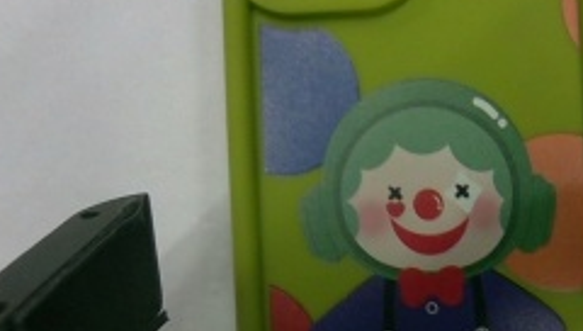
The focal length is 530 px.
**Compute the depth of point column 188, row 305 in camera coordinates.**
4.6 inches.

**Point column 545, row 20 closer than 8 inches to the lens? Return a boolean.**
True

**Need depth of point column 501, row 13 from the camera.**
4.1 inches.

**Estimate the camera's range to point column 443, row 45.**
4.1 inches.

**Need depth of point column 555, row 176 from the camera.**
3.9 inches.

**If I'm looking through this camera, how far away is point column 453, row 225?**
4.0 inches.

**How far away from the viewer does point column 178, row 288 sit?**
4.7 inches.

